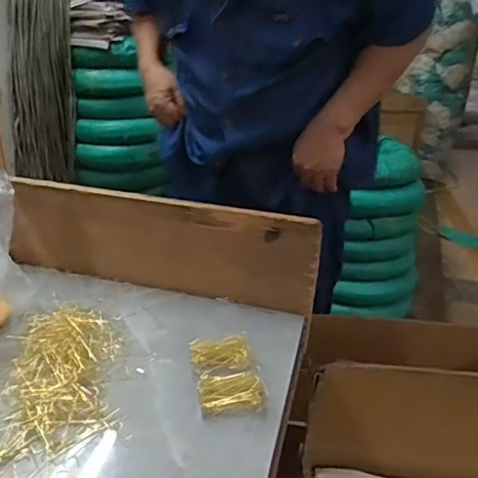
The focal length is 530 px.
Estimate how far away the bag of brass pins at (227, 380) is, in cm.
60.1
